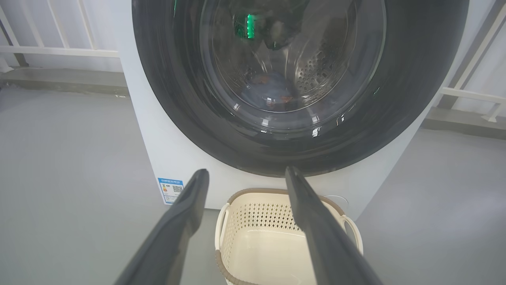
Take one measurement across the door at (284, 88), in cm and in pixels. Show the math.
Physical span ≈ 47.4 cm
Endpoints: (152, 88), (437, 88)
Apparent span = 437 − 152 = 285 px
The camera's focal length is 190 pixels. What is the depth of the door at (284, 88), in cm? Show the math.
Depth = focal length × physical span ÷ apparent span = 190 × 47.4 ÷ 285 = 31.6 cm
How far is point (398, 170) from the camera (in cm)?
85.9
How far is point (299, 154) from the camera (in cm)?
39.4
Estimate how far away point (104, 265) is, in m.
0.451
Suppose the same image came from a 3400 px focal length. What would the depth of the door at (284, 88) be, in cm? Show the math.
Depth = focal length × physical span ÷ apparent span = 3400 × 47.4 ÷ 285 = 565.5 cm
